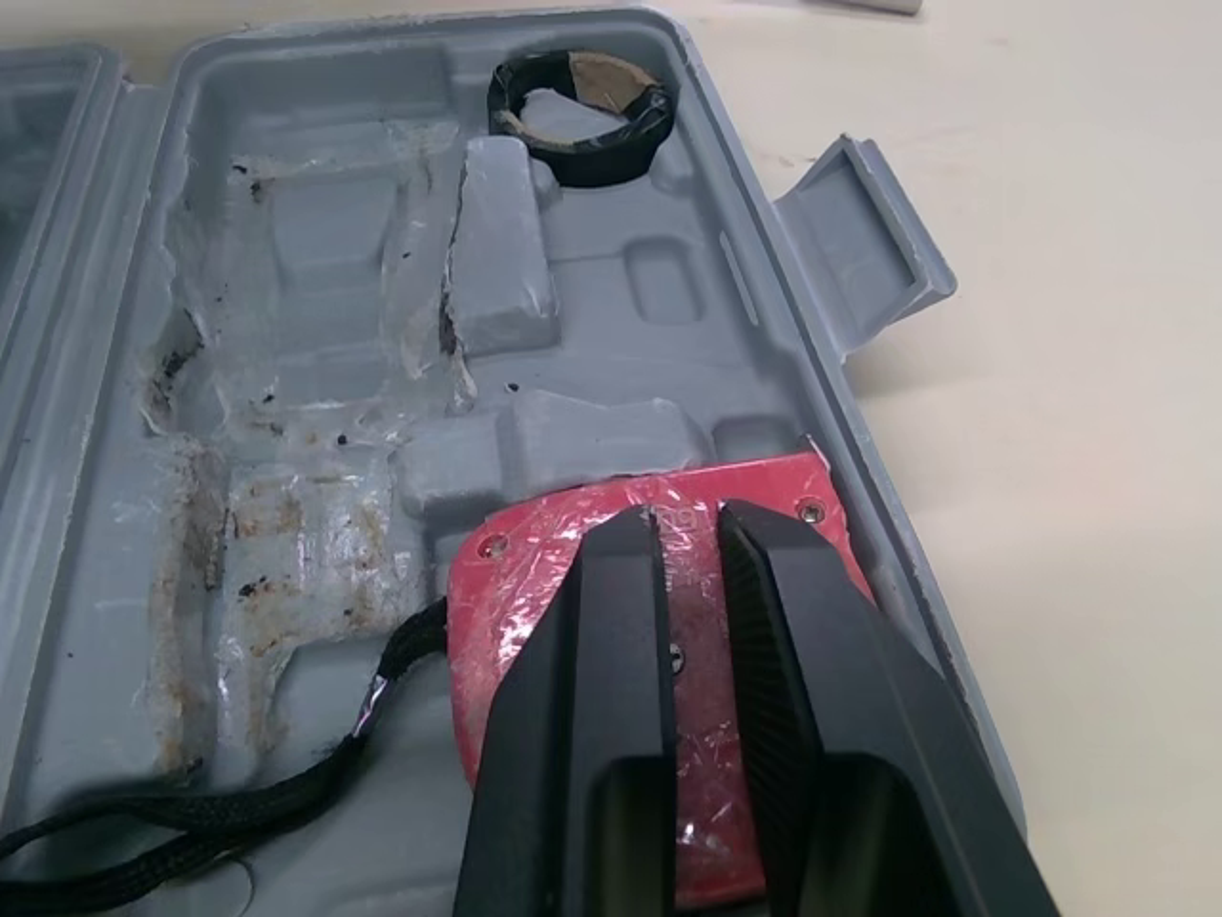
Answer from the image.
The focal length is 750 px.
- I need the width of the black tape roll.
- In reality, the black tape roll is 43 mm wide.
- If I'm looking through this camera, how far away is the black tape roll?
- Along the camera's viewing axis, the black tape roll is 184 mm out.
